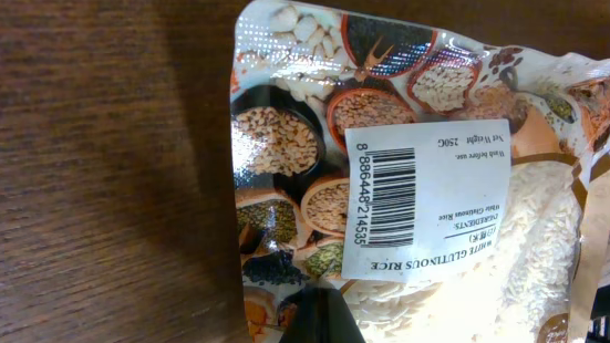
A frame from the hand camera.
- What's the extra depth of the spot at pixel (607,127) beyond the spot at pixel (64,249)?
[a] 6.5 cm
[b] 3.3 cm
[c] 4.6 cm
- c
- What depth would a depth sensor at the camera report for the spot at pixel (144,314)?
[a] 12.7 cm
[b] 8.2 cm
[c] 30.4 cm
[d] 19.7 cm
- b
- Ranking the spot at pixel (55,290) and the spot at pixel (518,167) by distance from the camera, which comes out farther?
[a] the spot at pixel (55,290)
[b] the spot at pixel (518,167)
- b
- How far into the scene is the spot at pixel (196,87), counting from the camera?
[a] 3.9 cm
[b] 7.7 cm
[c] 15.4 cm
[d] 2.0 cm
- b
